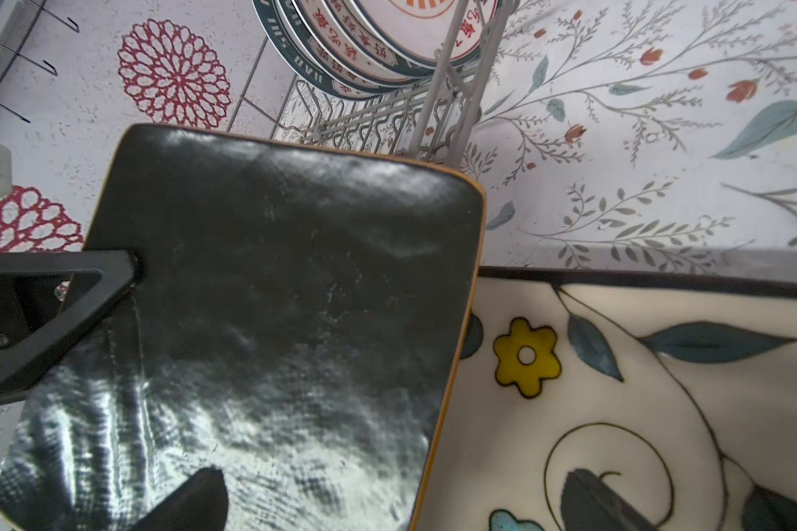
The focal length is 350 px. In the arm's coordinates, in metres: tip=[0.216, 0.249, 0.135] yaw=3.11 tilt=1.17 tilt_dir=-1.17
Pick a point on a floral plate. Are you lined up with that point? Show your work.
Floral plate: at (713, 390)
Going straight down, the gripper lands at: (536, 494)
Error right in the picture ≈ 0.068 m
Error up in the picture ≈ 0.027 m
Picture right, in the arm's axes = (cos(yaw), sin(yaw)) = (cos(3.11), sin(3.11)) = (-1.000, 0.032)
Picture up, in the arm's axes = (-sin(yaw), cos(yaw)) = (-0.032, -1.000)
Move = error right · picture right + error up · picture up = 0.068 · (-1.000, 0.032) + 0.027 · (-0.032, -1.000) = (-0.069, -0.025) m
New position = tip + move = (0.216, 0.249) + (-0.069, -0.025) = (0.147, 0.224) m
Distance to move = √((-0.069)² + (-0.025)²) = 0.073 m
Lined up (within 0.02 m)? 0.073 ≥ 0.02, so no
